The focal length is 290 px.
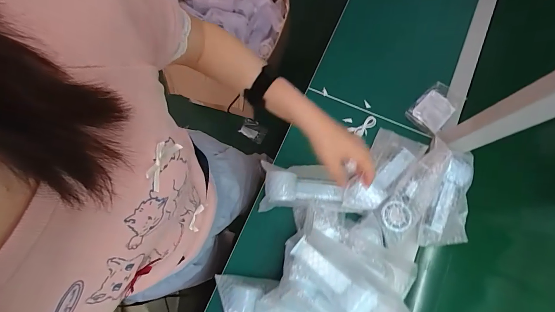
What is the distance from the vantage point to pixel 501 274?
2.668 feet

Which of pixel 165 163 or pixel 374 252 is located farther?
pixel 374 252

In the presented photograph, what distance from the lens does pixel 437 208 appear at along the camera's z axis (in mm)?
559

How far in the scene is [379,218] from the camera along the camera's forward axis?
546mm

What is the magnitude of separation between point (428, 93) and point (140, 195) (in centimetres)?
63.1

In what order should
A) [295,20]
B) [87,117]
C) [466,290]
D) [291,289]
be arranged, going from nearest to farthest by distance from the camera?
1. [87,117]
2. [291,289]
3. [466,290]
4. [295,20]

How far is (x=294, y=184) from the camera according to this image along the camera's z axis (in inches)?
22.08

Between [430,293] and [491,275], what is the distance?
182mm

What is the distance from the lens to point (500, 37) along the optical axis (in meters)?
1.813

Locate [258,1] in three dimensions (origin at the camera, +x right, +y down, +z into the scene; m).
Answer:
(-0.073, -0.601, 1.129)

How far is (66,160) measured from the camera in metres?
0.170

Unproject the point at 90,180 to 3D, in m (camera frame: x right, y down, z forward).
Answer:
(-0.112, 0.014, 0.174)

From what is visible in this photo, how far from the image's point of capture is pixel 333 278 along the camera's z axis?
0.440m

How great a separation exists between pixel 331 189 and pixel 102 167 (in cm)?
45.7

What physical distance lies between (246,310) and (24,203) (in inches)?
16.31

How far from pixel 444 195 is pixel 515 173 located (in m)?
0.437

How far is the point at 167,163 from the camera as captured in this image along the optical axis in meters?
0.260

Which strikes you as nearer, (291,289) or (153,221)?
(153,221)

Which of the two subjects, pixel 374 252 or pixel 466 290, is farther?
pixel 466 290

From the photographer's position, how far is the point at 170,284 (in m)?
0.481

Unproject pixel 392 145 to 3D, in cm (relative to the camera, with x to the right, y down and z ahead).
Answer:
(24.4, -2.3, 61.2)

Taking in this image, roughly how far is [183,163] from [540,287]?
0.937 metres

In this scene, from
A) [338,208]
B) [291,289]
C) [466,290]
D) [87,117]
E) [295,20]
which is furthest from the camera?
[295,20]
